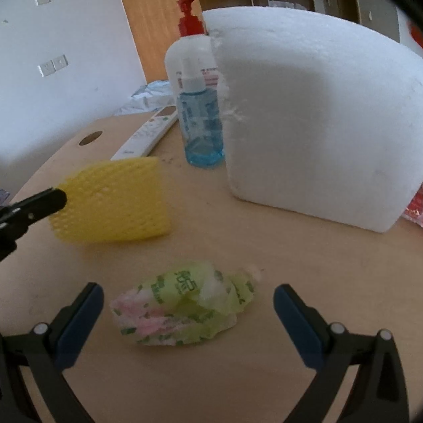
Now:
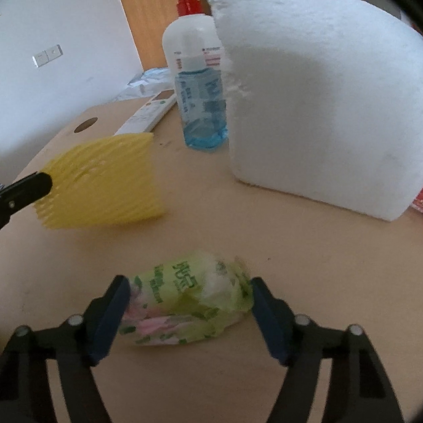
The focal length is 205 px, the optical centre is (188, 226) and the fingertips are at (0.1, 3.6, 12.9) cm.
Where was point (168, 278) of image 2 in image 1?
[169, 282]
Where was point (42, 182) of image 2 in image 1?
[57, 197]
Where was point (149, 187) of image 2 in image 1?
[156, 204]
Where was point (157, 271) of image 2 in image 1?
[162, 278]
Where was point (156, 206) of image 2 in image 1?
[161, 220]
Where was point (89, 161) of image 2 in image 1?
[101, 180]
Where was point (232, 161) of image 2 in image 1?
[229, 179]
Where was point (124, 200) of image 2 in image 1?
[131, 214]
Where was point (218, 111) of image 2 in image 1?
[217, 130]
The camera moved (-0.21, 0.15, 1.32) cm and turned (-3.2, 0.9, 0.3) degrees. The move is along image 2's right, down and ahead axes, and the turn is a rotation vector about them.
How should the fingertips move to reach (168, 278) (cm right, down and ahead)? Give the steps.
In image 1: (169, 282)
Lens distortion: small
Without the rotation = (169, 282) rotated by (3.2, -0.9, -0.3) degrees = (166, 270)
Disparity in y = 270 - 278 = -8 px, too small to triangulate
Depth ≈ 10.6 cm
Right of the camera = (x - centre x) · depth / focal length = (168 - 188) · 10.6 / 205 = -1.0 cm
Down from the camera = (y - centre y) · depth / focal length = (278 - 226) · 10.6 / 205 = 2.7 cm
From the fingertips = (right, down, depth) - fingertips = (-1.0, 2.7, 10.6) - (0.1, 3.6, 12.9) = (-1.1, -0.9, -2.3) cm
Is that point where the fingertips would close? maybe
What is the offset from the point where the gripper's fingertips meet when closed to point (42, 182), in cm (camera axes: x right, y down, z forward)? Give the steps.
In image 1: (57, 197)
Lens distortion: too large to triangulate
Depth ≈ 12.3 cm
Right of the camera ≈ -11.0 cm
Down from the camera ≈ -3.3 cm
From the fingertips = (right, down, depth) - fingertips = (-11.0, -3.3, 12.3) - (0.1, 3.6, 12.9) = (-11.1, -6.9, -0.6) cm
Is that point where the fingertips would close? no
